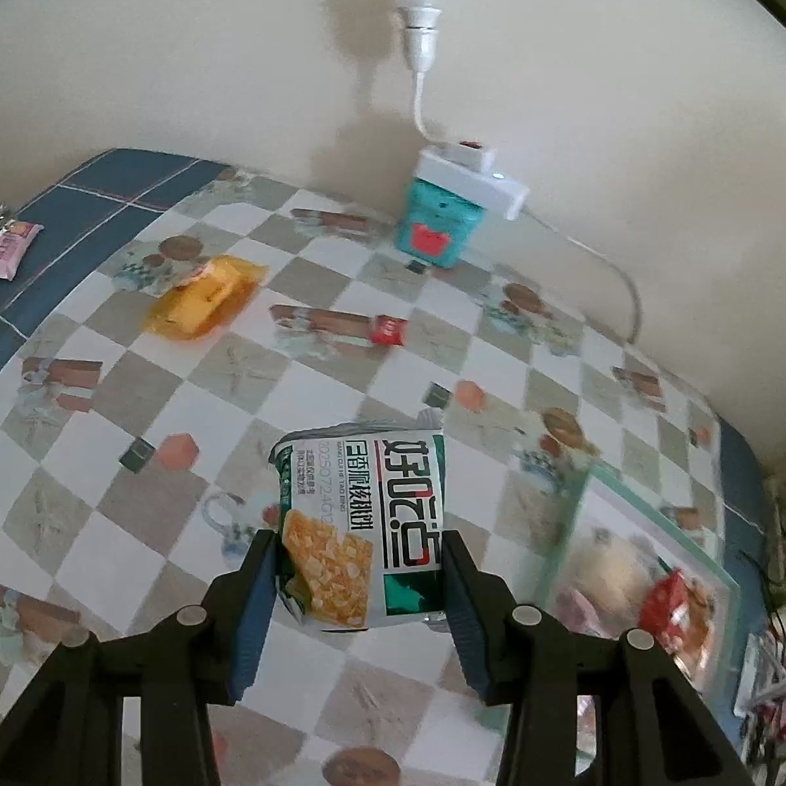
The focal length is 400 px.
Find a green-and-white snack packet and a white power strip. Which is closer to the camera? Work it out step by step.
Green-and-white snack packet: at (363, 518), depth ≈ 11.0 cm
White power strip: at (477, 170), depth ≈ 31.6 cm
Compare the depths: 11.0 < 31.6
Answer: green-and-white snack packet
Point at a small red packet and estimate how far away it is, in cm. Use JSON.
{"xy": [387, 330], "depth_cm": 33.6}
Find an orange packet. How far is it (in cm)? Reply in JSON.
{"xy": [203, 297], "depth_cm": 28.5}
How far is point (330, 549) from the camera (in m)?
0.106
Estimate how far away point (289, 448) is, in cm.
11.3
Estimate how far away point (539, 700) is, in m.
0.050
